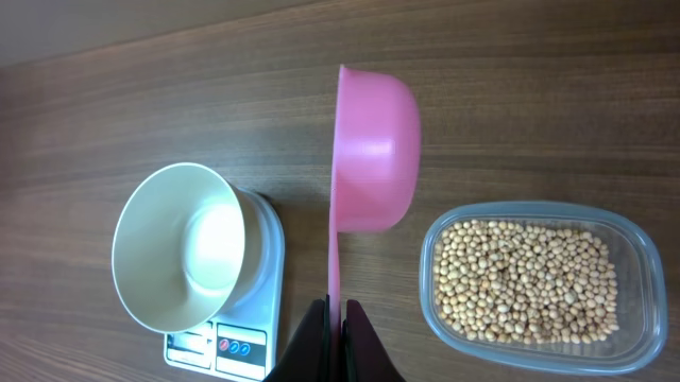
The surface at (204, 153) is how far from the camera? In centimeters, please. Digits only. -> 48.2
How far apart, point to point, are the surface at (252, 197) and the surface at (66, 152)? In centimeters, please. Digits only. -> 42.2
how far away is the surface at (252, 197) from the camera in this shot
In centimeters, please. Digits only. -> 40.0
